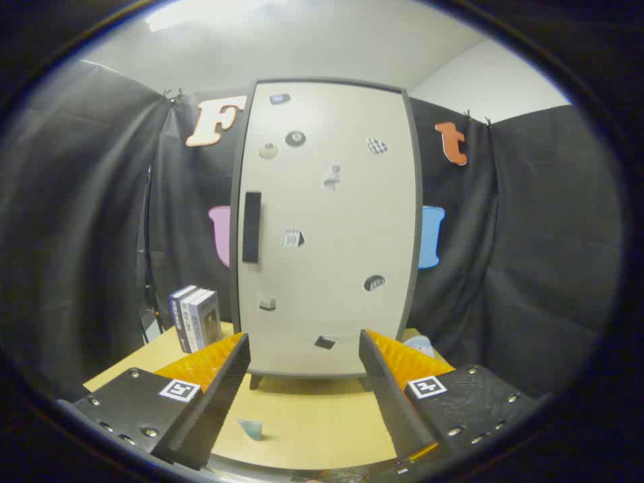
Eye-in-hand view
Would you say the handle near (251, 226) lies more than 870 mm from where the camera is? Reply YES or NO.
NO.

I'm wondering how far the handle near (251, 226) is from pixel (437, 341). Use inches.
Best guess: 49.9 in.

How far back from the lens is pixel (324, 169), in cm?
Around 40.6 cm.

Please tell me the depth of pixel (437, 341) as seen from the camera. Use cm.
Somewhere near 104.7 cm.

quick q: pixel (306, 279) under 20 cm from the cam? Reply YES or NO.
NO.

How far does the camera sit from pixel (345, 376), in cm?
It's roughly 48.1 cm from the lens.

